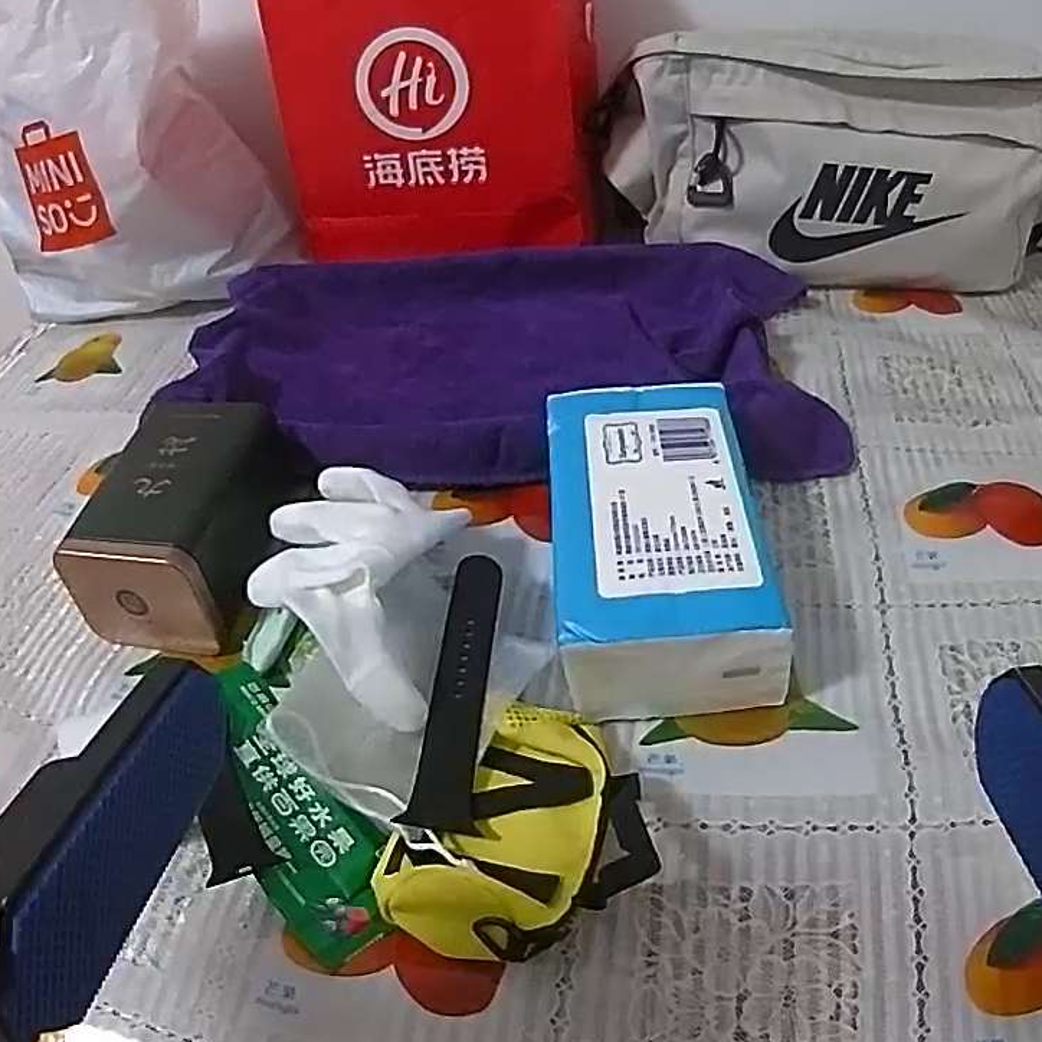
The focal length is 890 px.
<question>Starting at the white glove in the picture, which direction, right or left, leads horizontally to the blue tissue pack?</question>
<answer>right</answer>
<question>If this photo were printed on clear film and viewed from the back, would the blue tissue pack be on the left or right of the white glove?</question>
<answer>left</answer>
